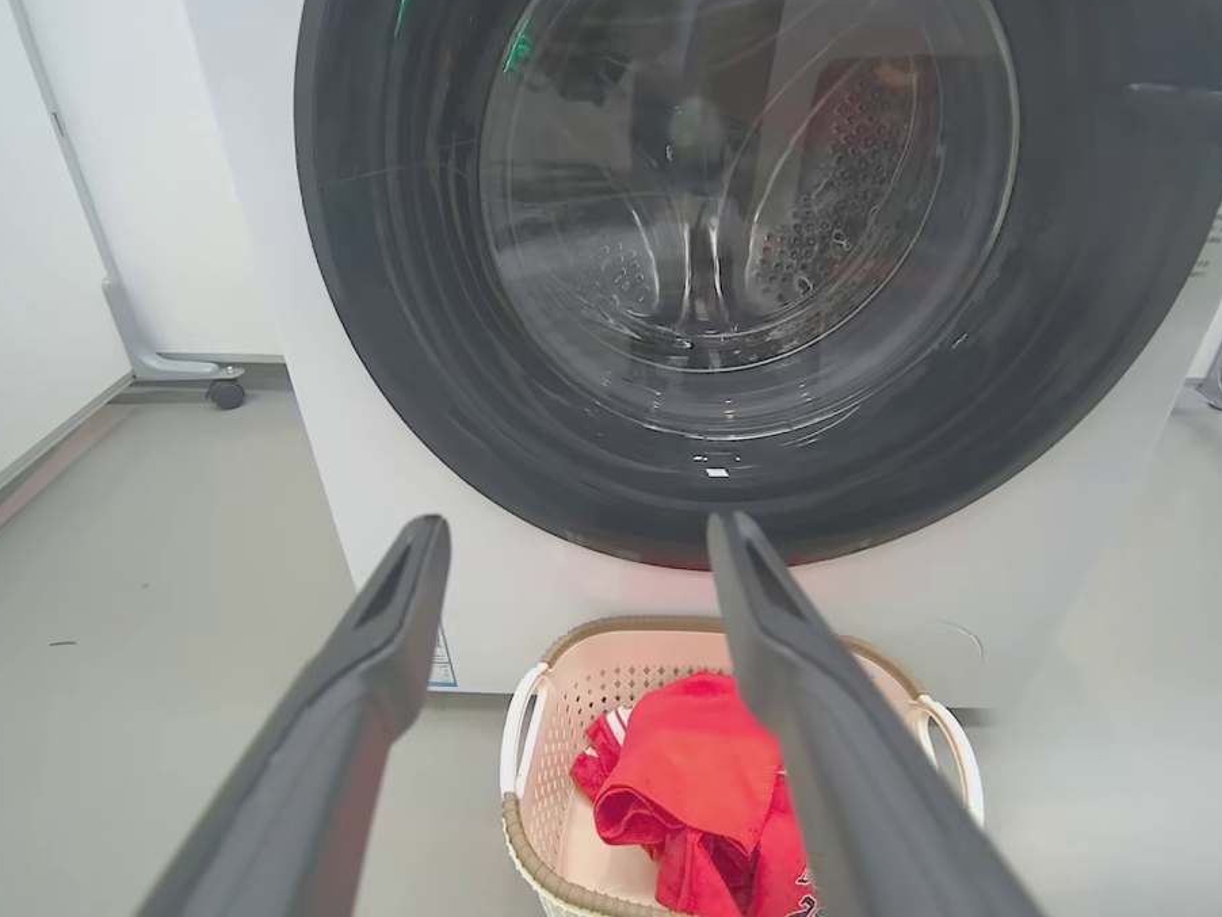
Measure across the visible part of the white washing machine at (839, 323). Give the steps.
Real size ≈ 55.5 cm
Endpoints: (286, 323), (1207, 323)
Size in pixels = 1207 − 286 = 921 px
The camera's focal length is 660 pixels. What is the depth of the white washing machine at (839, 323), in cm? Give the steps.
Depth = focal length × real size / size in pixels = 660 × 55.5 / 921 = 39.8 cm
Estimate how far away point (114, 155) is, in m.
0.944
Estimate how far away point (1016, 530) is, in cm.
45.8
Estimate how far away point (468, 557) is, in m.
0.519
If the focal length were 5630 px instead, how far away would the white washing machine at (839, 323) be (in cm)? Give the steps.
Depth = focal length × real size / size in pixels = 5630 × 55.5 / 921 = 339.3 cm
